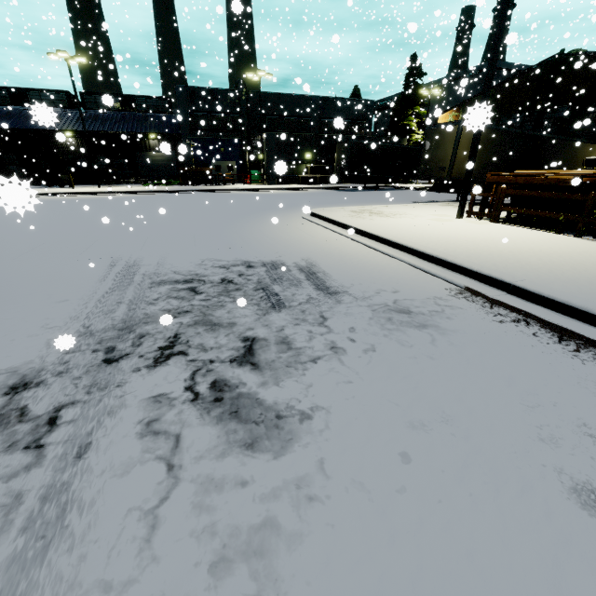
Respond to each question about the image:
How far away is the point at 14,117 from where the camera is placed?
32.6 meters

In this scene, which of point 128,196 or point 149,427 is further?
point 128,196

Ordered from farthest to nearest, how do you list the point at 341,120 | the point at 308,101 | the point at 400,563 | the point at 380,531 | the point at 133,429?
the point at 308,101, the point at 341,120, the point at 133,429, the point at 380,531, the point at 400,563

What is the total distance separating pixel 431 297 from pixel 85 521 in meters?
5.06

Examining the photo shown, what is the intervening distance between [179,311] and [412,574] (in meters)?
4.10

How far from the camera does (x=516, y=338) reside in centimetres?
388

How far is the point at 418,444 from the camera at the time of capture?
2.41 metres

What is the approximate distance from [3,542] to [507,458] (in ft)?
11.2

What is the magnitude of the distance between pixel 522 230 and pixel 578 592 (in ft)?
33.2

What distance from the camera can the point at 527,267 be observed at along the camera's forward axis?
579 cm

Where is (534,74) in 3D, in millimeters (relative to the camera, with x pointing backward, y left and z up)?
(-25188, -19953, 18851)

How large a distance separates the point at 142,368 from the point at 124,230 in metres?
9.09

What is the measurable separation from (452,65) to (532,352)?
7413 centimetres

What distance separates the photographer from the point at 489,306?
4.79 meters

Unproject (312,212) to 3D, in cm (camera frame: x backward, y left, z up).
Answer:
(-1304, -63, 373)

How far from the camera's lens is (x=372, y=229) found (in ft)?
30.2

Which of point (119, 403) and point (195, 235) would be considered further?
point (195, 235)

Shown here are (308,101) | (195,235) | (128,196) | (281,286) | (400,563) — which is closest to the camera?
(400,563)

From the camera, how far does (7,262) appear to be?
23.1 ft

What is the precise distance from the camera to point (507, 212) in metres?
11.1

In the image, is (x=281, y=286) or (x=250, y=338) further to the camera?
(x=281, y=286)

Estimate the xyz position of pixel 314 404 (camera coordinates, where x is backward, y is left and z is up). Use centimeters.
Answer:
(-280, -15, -100)

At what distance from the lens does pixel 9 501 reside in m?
2.00
